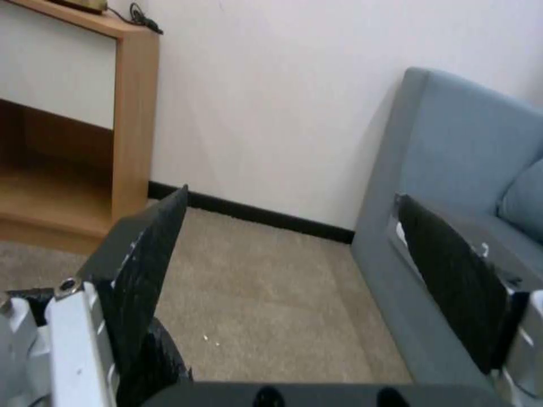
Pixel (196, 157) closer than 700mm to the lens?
No
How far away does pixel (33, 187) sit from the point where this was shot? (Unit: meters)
0.745m
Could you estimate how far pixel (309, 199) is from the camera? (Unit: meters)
1.093m
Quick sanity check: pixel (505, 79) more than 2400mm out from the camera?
No
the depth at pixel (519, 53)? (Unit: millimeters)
982mm
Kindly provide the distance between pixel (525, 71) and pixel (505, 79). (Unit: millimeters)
72mm
